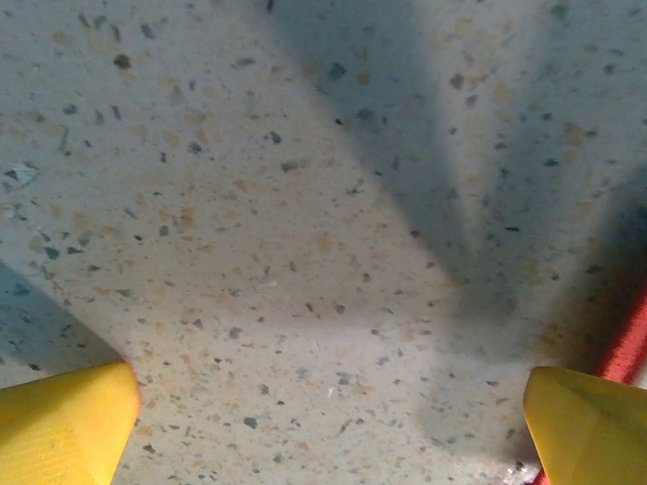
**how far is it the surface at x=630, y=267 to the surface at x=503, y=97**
53 millimetres

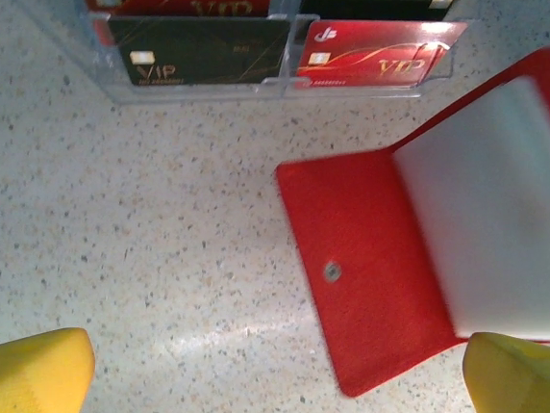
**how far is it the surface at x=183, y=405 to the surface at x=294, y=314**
97 millimetres

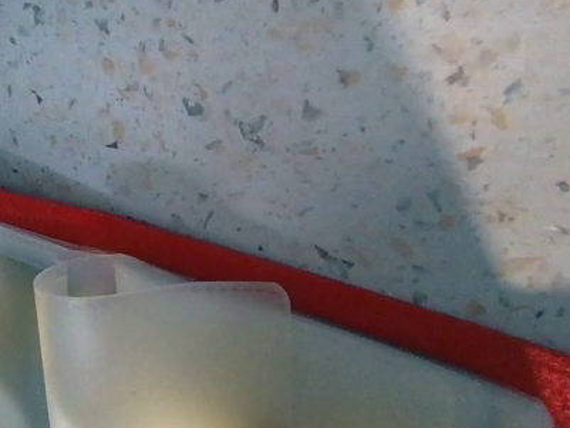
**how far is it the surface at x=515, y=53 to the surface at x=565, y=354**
38 millimetres

